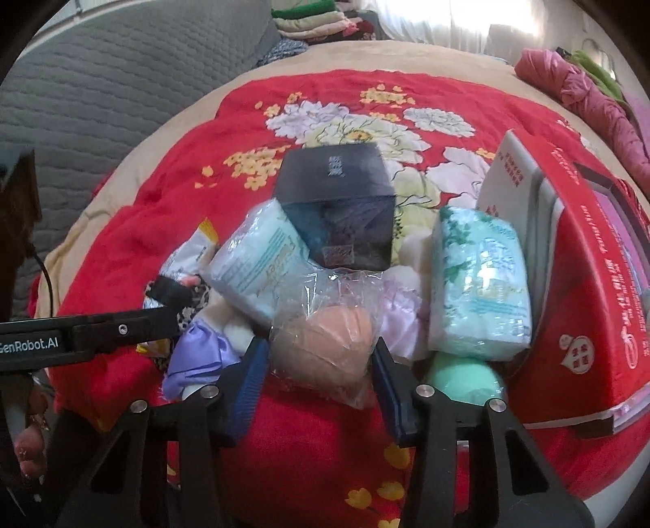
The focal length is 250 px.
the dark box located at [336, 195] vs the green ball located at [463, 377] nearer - The green ball
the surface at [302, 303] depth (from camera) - 4 in
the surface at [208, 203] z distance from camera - 9 in
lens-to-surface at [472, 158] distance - 9 in
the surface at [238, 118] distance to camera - 15 in
